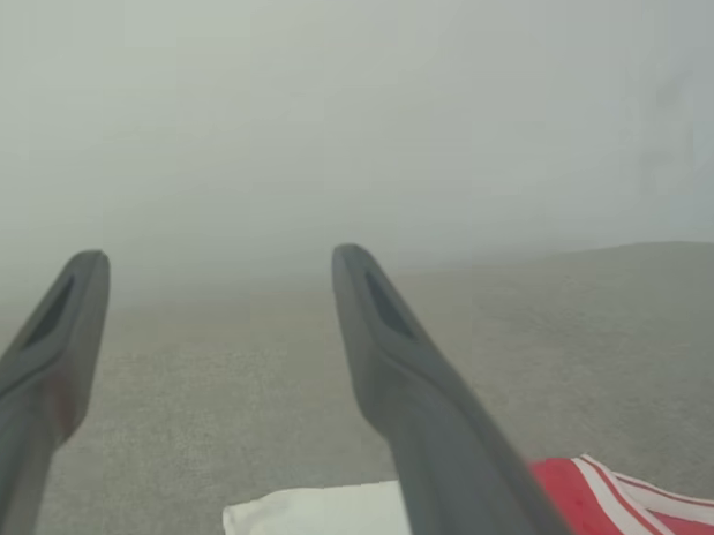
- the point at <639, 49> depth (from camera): 69.9 cm.
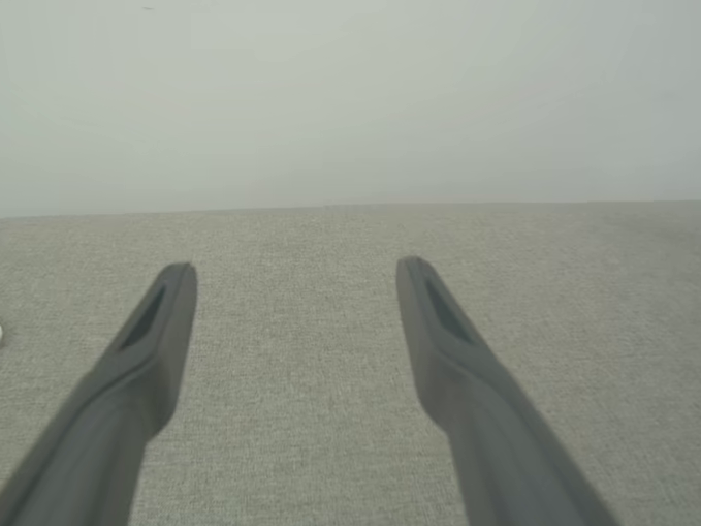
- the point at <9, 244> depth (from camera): 39.1 cm.
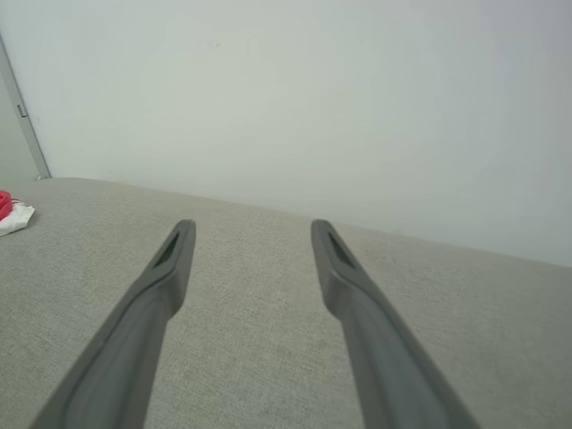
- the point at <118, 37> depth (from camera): 59.7 cm.
